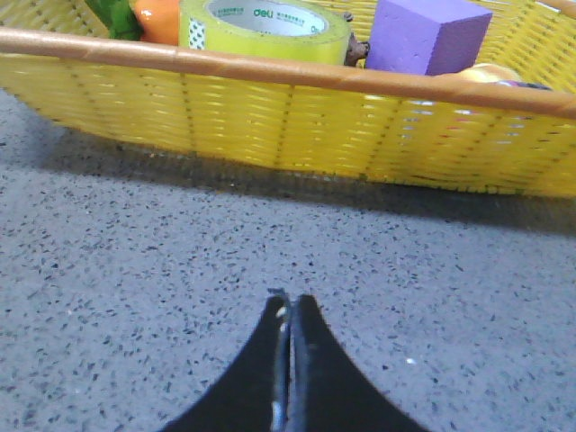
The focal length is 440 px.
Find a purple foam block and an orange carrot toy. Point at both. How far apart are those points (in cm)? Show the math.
Purple foam block: at (423, 34), depth ~ 31.2 cm
Orange carrot toy: at (154, 18), depth ~ 30.8 cm
Difference across the image ~ 18.8 cm
Depth difference = 31.2 - 30.8 = 0.4 cm
Straight-line distance = sqrt(difference across the image**2 + depth difference**2) = sqrt(18.8**2 + 0.4**2) = 18.8 cm
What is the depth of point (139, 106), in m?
0.20
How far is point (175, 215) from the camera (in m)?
0.21
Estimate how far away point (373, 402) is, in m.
0.07
